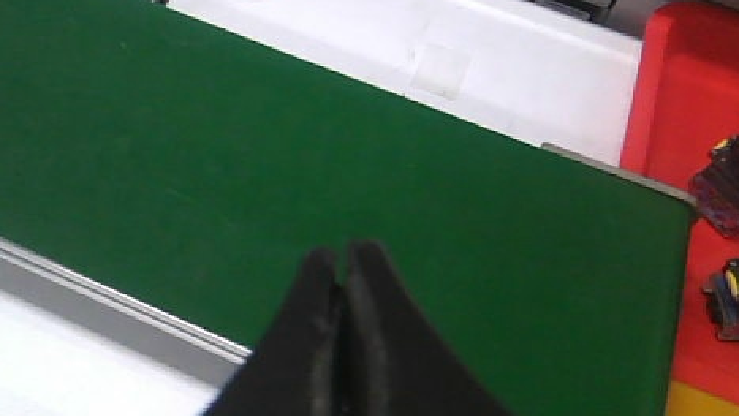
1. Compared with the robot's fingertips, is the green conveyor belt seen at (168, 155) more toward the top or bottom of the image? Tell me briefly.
The green conveyor belt seen at (168, 155) is closer to the top edge than the robot's fingertips.
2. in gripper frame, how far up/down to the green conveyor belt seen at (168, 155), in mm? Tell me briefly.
Go 84 mm down.
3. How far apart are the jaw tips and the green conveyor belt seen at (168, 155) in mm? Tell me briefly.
Around 262 mm, I'd say.
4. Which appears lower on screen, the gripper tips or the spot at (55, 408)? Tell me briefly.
The spot at (55, 408) is lower in the picture.
